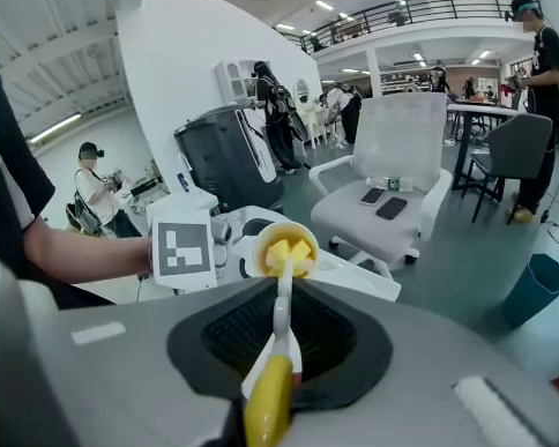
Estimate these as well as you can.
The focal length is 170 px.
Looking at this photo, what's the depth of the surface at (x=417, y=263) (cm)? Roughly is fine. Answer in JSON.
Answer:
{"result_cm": 85}
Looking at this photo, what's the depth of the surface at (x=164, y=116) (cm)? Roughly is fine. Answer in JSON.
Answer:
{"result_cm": 130}
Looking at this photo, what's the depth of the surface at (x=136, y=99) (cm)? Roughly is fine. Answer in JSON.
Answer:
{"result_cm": 106}
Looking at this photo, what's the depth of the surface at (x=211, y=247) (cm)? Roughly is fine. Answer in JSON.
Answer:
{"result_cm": 18}
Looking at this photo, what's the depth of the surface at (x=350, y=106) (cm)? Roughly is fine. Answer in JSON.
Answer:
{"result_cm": 263}
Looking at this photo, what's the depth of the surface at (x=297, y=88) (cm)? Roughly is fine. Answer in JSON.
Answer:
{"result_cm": 297}
